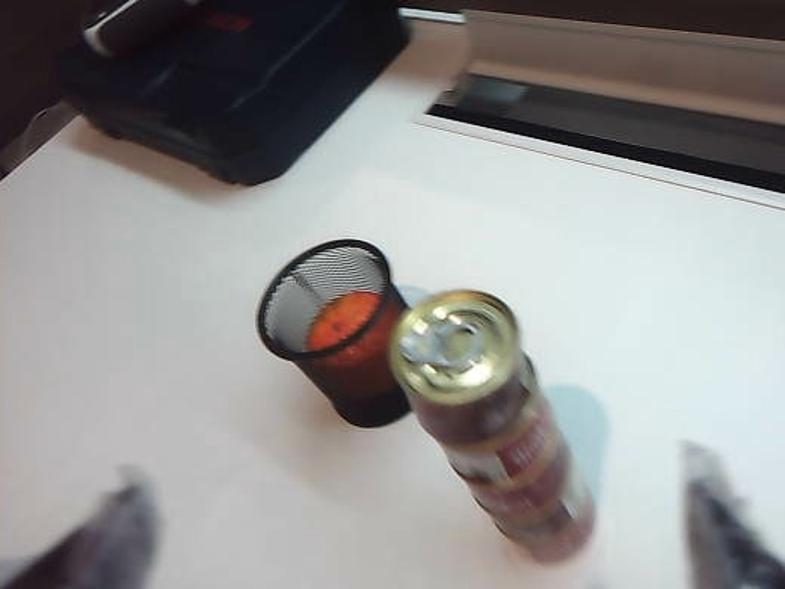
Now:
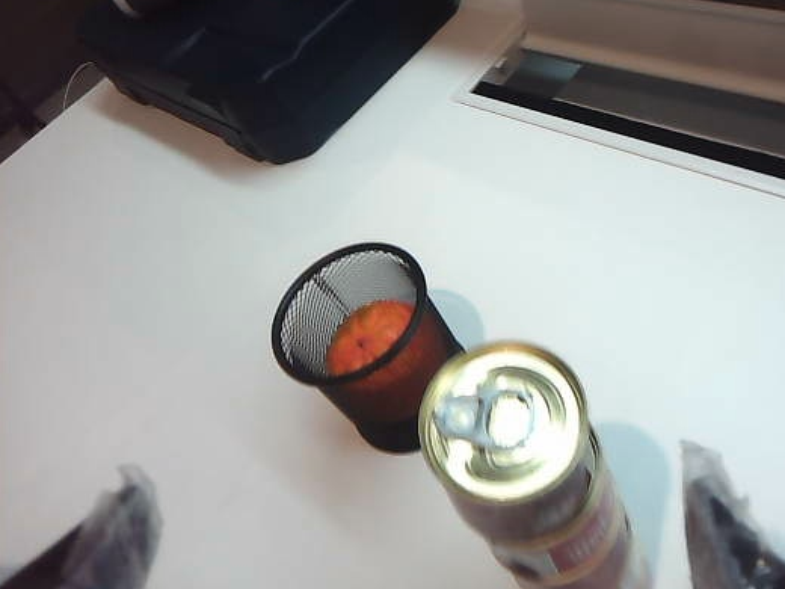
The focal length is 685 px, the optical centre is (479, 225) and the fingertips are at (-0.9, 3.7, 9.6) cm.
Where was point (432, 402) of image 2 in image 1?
[398, 337]
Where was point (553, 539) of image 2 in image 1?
[499, 441]
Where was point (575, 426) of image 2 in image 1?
[511, 347]
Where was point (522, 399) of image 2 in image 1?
[470, 331]
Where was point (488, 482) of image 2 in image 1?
[444, 391]
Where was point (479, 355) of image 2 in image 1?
[433, 302]
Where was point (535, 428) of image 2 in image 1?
[480, 350]
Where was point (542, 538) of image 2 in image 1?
[490, 439]
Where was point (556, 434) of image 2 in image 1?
[496, 354]
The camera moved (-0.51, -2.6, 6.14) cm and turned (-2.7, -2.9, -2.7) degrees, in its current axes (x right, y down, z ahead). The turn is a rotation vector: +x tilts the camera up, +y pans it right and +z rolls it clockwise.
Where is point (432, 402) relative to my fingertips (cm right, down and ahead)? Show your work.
In image 1: (398, 337)
Lens distortion: small
With the camera's turn undone = (398, 337) rotated by (2.7, 2.9, 2.7) degrees = (429, 301)
Parallax in y = 301 - 402 = -101 px
Pixels from centre = 301 - 225 = 76 px
Depth = (focal length * move down - pixels from centre * move ahead) / parallax = (685 * (-2.6) - 76 * 6.14) / (-101) = (-1781 - 466.64) / (-101) = -2247.64 / (-101) = 22.3 cm
Right of the camera = (x - centre x) * depth / focal length = (432 - 479) * 22.3 / 685 = -1.5 cm
Down from the camera = (y - centre y) * depth / focal length = (402 - 225) * 22.3 / 685 = 5.8 cm
From the fingertips = (right, down, depth) - fingertips = (-1.5, 5.8, 22.3) - (-0.9, 3.7, 9.6) = (-0.6, 2.1, 12.7) cm
If I closed now, would that point be between the fingertips? no
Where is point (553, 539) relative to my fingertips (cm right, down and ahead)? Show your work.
In image 1: (499, 441)
Lens distortion: small
With the camera's turn undone = (499, 441) rotated by (2.7, 2.9, 2.7) degrees = (524, 408)
Parallax in y = 408 - 539 = -131 px
Pixels from centre = 408 - 225 = 183 px
Depth = (focal length * move down - pixels from centre * move ahead) / parallax = (685 * (-2.6) - 183 * 6.14) / (-131) = (-1781 - 1123.62) / (-131) = -2904.62 / (-131) = 22.2 cm
Right of the camera = (x - centre x) * depth / focal length = (553 - 479) * 22.2 / 685 = 2.4 cm
Down from the camera = (y - centre y) * depth / focal length = (539 - 225) * 22.2 / 685 = 10.2 cm
From the fingertips = (right, down, depth) - fingertips = (2.4, 10.2, 22.2) - (-0.9, 3.7, 9.6) = (3.3, 6.5, 12.6) cm
If I closed now, would that point be between the fingertips? no
